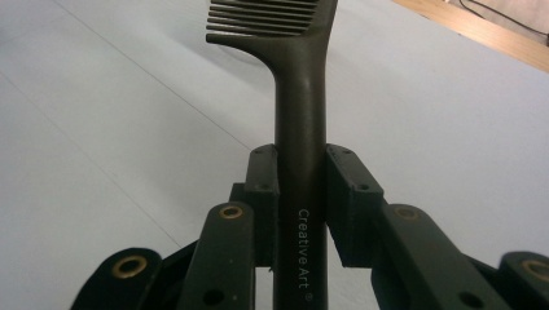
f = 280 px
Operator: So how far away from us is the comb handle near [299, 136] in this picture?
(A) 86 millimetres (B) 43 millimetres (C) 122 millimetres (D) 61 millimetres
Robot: (A) 86 millimetres
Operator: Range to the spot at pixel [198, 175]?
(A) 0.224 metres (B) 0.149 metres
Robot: (A) 0.224 metres
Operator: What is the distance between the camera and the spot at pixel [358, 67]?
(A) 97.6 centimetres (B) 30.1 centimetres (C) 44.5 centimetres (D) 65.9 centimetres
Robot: (B) 30.1 centimetres
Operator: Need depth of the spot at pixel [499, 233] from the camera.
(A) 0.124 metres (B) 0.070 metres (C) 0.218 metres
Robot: (C) 0.218 metres
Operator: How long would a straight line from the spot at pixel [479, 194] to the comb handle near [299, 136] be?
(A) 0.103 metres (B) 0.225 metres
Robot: (B) 0.225 metres
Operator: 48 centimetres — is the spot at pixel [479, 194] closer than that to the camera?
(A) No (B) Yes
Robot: (B) Yes
